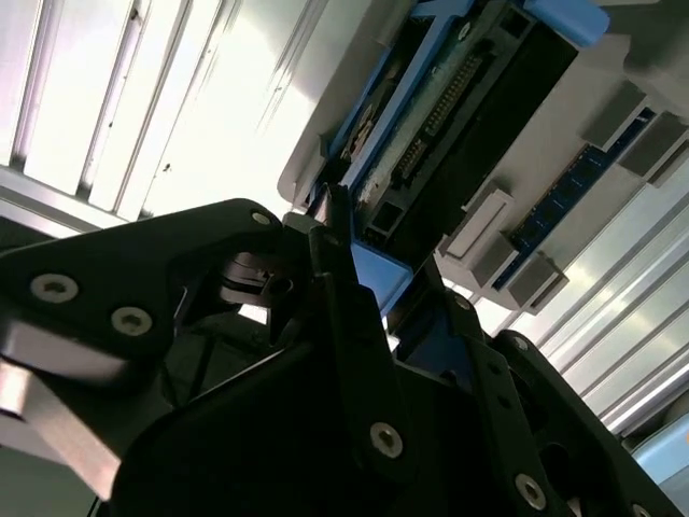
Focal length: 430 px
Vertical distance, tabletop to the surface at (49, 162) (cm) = 0
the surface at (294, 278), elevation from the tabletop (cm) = 17
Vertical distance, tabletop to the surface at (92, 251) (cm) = 20
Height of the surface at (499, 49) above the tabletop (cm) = 15
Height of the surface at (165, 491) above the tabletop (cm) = 23
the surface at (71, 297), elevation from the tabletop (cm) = 21
